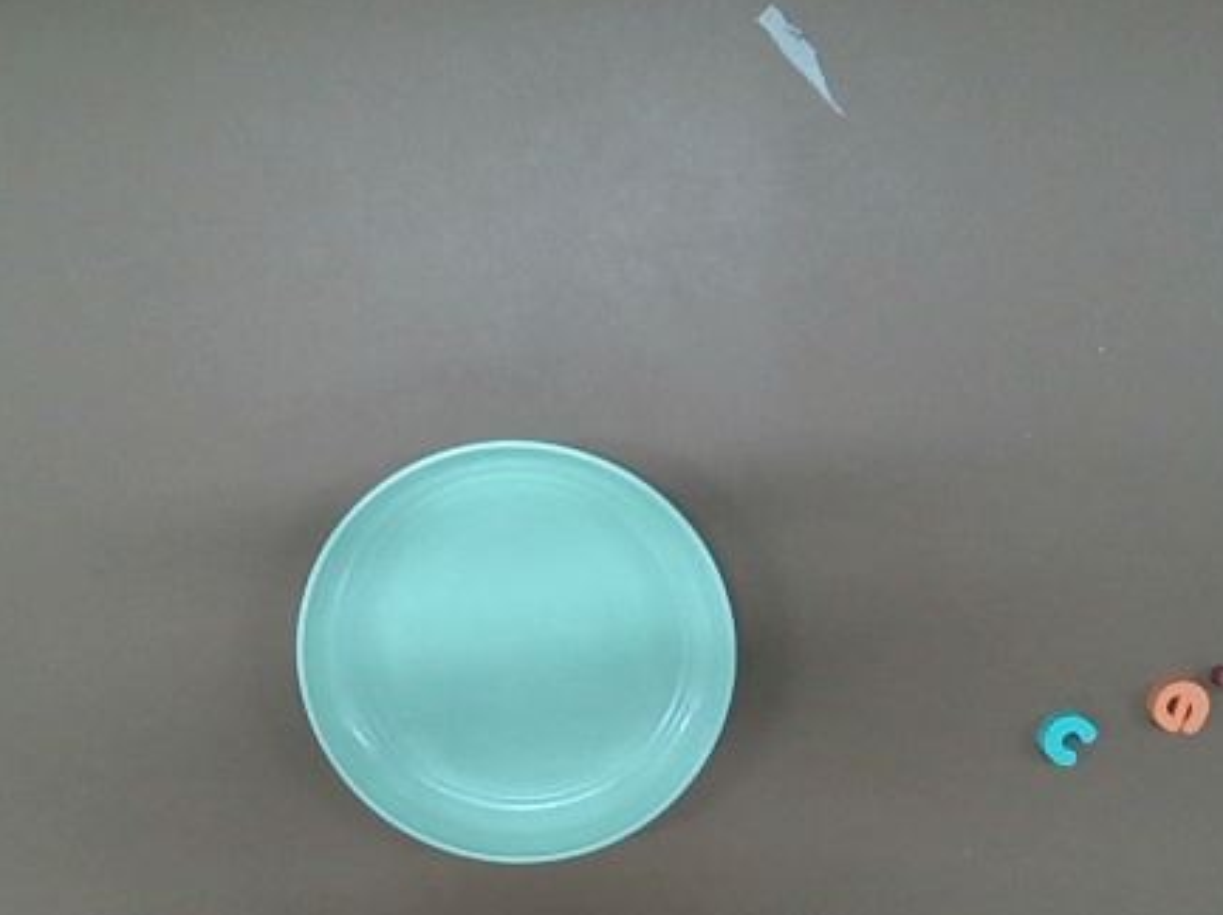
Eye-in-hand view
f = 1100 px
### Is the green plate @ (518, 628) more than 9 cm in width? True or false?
True

